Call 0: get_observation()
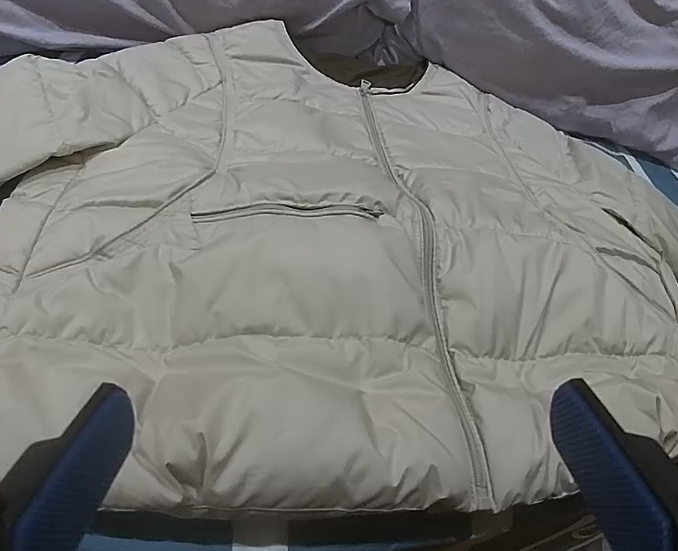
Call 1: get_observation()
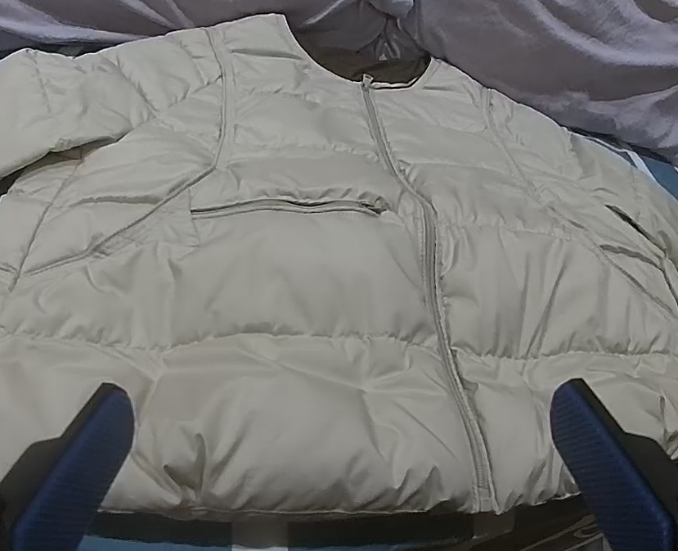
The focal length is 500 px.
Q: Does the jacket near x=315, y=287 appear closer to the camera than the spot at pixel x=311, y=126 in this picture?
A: yes
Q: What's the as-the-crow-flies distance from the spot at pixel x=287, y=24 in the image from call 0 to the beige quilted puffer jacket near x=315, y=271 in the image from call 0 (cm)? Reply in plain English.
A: 38.2 centimeters or so.
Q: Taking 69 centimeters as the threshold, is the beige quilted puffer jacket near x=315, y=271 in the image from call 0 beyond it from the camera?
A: no
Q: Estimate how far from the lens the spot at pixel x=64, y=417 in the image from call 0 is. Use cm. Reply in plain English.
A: 19.9 centimeters or so.
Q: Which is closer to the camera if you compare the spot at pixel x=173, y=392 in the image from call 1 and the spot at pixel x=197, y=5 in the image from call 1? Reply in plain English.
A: Pretty sure it's the spot at pixel x=173, y=392 in the image from call 1.
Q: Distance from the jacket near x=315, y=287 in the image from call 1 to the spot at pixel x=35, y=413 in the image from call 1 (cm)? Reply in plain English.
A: About 15.7 centimeters, straight-line.
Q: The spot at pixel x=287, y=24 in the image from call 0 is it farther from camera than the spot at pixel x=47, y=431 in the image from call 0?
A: yes
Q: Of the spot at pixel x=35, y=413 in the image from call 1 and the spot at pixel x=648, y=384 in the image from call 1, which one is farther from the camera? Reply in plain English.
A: I'd go with the spot at pixel x=648, y=384 in the image from call 1.
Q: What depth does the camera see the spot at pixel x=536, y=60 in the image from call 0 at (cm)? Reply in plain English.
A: The camera is 55.8 centimeters from the spot at pixel x=536, y=60 in the image from call 0.
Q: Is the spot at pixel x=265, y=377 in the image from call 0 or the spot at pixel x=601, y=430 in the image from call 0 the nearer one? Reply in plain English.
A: It looks like the spot at pixel x=601, y=430 in the image from call 0 is nearer.
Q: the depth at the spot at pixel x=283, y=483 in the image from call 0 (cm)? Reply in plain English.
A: Depth: 19.3 centimeters.
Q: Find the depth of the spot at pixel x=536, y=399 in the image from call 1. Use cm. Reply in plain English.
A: The camera is 26.7 centimeters from the spot at pixel x=536, y=399 in the image from call 1.
